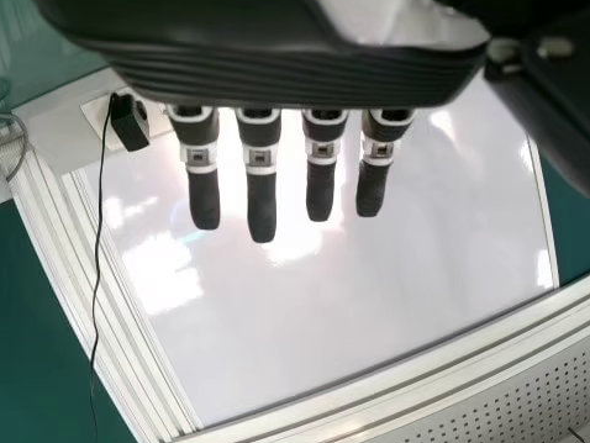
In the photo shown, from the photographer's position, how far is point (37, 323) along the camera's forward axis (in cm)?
59.5

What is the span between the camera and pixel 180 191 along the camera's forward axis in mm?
574

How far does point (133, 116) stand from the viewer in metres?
0.450

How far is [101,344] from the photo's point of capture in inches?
24.39

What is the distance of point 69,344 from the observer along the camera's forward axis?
61.2cm

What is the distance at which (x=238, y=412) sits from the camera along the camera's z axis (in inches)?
26.57

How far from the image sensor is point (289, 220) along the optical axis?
0.609 metres

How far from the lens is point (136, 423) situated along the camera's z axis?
2.157 feet
